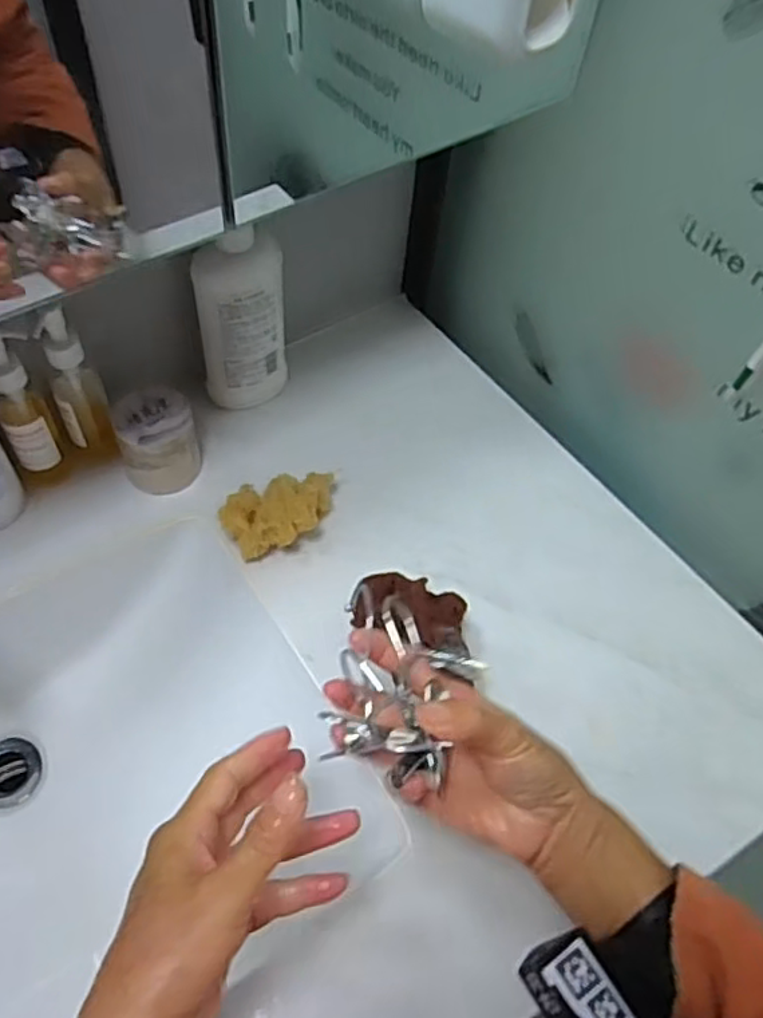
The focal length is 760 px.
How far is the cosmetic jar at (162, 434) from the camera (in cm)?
64.3
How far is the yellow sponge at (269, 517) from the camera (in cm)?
60.9
